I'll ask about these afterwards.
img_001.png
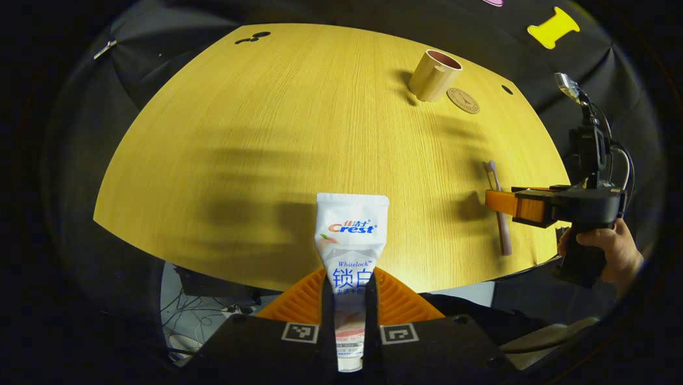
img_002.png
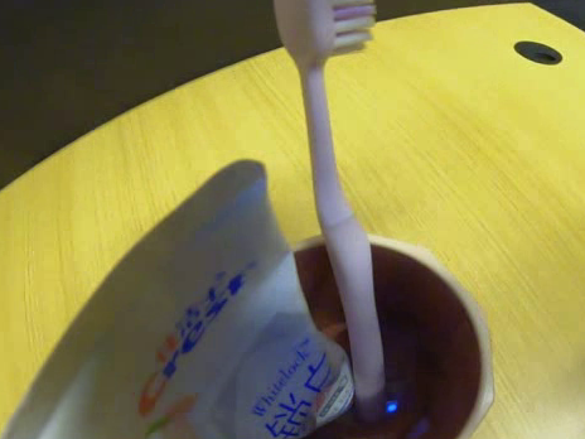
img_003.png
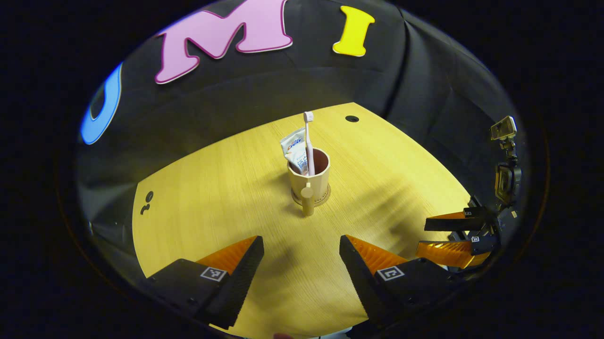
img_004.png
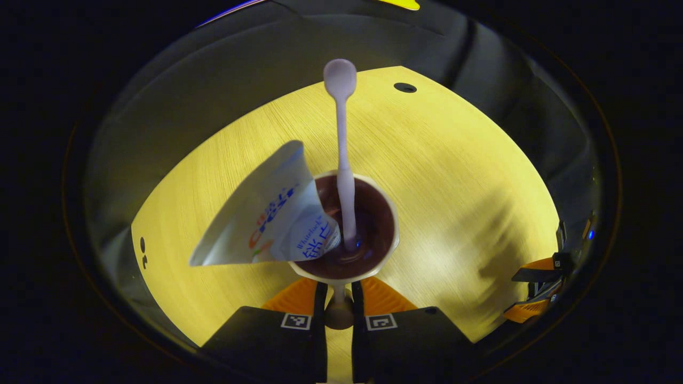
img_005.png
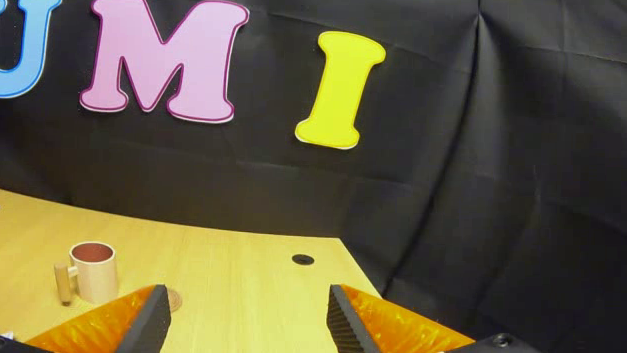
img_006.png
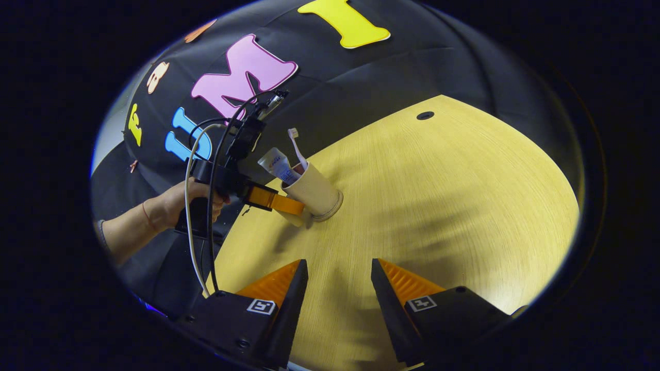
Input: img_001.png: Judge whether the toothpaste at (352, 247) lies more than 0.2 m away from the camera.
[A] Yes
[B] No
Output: [B] No
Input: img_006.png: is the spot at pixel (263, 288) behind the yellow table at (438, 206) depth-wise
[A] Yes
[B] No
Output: [B] No
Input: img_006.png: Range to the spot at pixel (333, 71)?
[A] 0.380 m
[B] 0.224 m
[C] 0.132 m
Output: [A] 0.380 m
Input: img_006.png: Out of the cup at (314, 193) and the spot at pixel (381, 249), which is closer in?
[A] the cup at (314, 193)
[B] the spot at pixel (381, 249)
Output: [B] the spot at pixel (381, 249)
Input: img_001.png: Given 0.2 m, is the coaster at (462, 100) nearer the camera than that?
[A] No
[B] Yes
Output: [A] No
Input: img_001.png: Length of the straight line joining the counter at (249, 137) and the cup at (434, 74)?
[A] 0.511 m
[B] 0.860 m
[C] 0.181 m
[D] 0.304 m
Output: [D] 0.304 m
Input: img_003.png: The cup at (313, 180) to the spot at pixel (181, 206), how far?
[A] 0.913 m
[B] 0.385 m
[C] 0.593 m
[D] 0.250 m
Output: [B] 0.385 m
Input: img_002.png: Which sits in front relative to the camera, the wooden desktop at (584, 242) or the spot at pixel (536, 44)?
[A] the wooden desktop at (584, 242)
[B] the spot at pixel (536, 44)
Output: [A] the wooden desktop at (584, 242)
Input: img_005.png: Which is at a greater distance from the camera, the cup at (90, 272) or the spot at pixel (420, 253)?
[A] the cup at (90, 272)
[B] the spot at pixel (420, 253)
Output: [B] the spot at pixel (420, 253)
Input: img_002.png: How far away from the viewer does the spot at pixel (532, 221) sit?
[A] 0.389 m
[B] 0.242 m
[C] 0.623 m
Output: [B] 0.242 m
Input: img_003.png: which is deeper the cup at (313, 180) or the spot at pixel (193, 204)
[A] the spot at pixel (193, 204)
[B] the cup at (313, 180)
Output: [A] the spot at pixel (193, 204)
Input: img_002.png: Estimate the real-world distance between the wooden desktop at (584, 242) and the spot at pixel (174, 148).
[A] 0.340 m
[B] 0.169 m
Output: [A] 0.340 m
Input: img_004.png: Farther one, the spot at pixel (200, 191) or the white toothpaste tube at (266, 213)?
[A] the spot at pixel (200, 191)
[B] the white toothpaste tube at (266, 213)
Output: [A] the spot at pixel (200, 191)
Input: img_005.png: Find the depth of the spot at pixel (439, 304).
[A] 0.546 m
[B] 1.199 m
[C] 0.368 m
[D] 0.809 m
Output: [D] 0.809 m
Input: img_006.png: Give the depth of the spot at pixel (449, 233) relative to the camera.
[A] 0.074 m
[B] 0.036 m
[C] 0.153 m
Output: [C] 0.153 m
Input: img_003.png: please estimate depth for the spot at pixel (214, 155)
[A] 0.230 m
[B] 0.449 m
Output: [B] 0.449 m
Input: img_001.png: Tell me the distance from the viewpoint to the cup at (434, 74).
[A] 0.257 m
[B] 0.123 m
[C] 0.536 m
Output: [A] 0.257 m
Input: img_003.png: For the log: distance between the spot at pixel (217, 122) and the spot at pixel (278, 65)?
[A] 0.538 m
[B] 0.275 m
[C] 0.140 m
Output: [B] 0.275 m
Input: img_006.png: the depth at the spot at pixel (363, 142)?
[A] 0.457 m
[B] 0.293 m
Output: [A] 0.457 m
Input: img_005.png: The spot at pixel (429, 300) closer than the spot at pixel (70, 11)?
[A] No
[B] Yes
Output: [A] No
